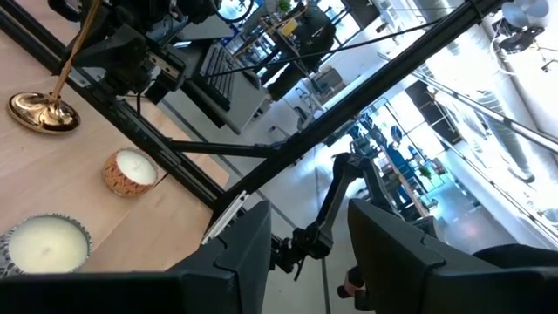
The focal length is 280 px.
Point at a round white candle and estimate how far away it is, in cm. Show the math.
Position in the image: (134, 165)
Edges: (118, 153), (155, 181)
Span in the image = sqrt((155 - 118)^2 + (181 - 153)^2) = 46 px
Real span: about 5.7 cm
Distance from the camera = focal length * real span / span in the image = 280 * 5.7 / 46 = 34.7 cm
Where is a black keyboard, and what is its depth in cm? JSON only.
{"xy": [215, 85], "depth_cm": 92.8}
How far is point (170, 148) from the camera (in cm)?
65.9
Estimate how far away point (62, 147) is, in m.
0.332
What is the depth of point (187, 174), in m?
0.693
